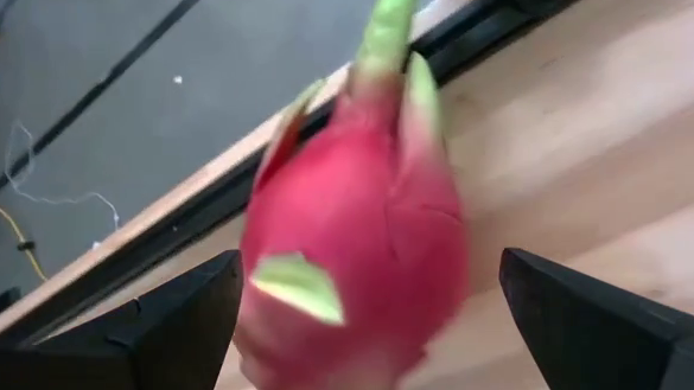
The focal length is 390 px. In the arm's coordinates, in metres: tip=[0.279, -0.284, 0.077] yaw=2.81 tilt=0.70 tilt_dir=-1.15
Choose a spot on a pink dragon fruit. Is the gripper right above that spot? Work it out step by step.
Pink dragon fruit: at (355, 249)
Going straight down, the gripper lands at: (397, 261)
Offset right in the picture ≈ -0.011 m
Offset up in the picture ≈ 0.004 m
Picture right, in the arm's axes = (cos(yaw), sin(yaw)) = (cos(2.81), sin(2.81)) = (-0.946, 0.326)
Picture up, in the arm's axes = (-sin(yaw), cos(yaw)) = (-0.326, -0.946)
Move = offset right * picture right + offset up * picture up = -0.011 * (-0.946, 0.326) + 0.004 * (-0.326, -0.946) = (0.009, -0.007) m
Target = tip + move = (0.279, -0.284) + (0.009, -0.007) = (0.288, -0.291) m
Length of the move = sqrt(0.009^2 + (-0.007)^2) = 0.011 m
Lined up (within 0.02 m)? 0.011 < 0.02, so yes
